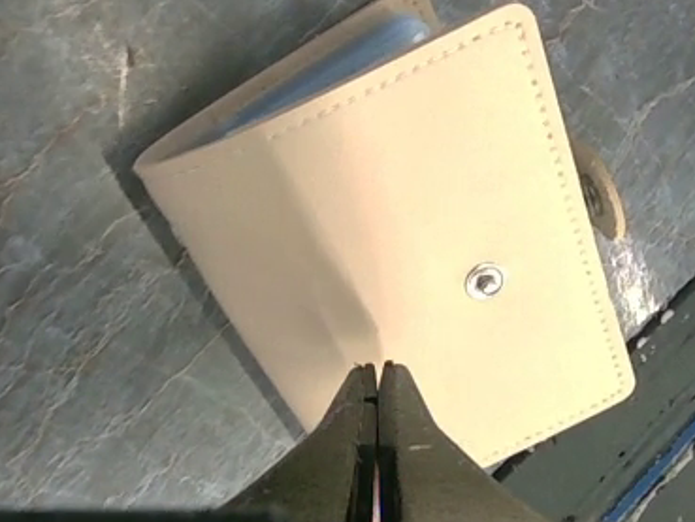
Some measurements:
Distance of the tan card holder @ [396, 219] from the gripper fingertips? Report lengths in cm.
3.4
